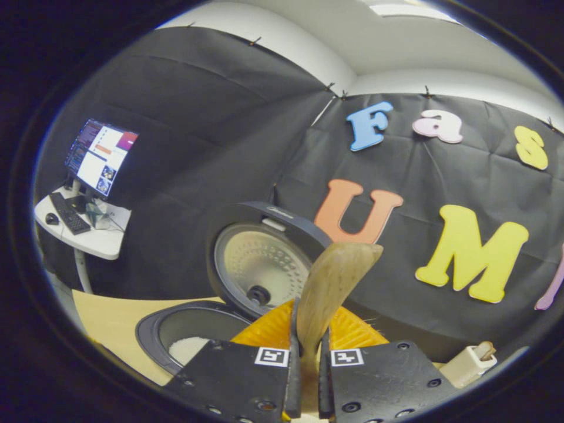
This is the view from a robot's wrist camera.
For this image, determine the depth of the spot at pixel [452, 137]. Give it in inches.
20 in or so.
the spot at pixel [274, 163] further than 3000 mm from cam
no
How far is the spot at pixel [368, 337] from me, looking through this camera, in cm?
7 cm from the camera.
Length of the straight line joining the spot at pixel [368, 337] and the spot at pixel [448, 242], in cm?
About 60 cm, straight-line.
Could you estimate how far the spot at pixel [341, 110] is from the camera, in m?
Its depth is about 1.10 m.
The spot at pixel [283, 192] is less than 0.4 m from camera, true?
no
